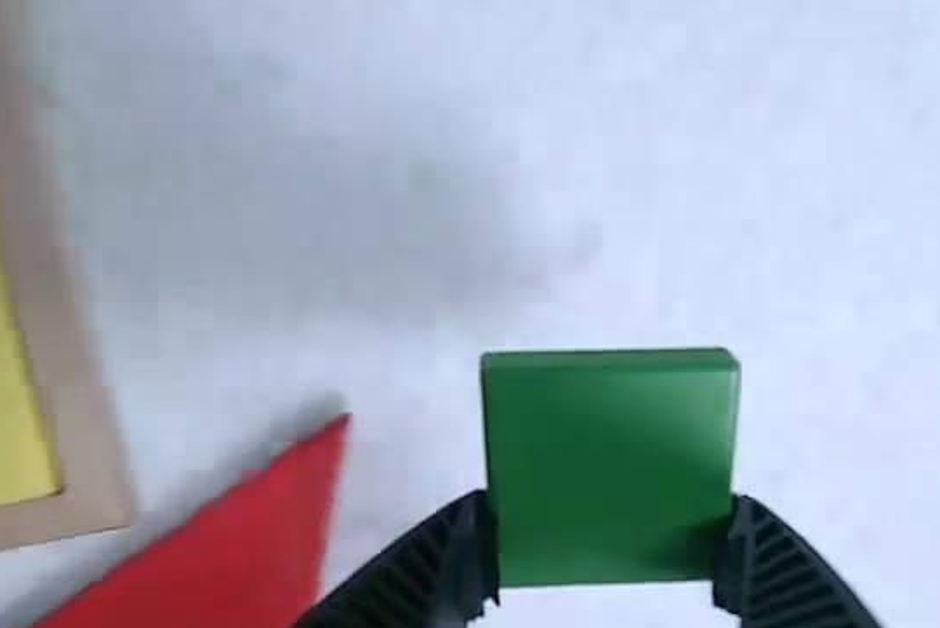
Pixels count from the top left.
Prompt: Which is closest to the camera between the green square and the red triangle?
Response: green square

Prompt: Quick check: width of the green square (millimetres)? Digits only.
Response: 37

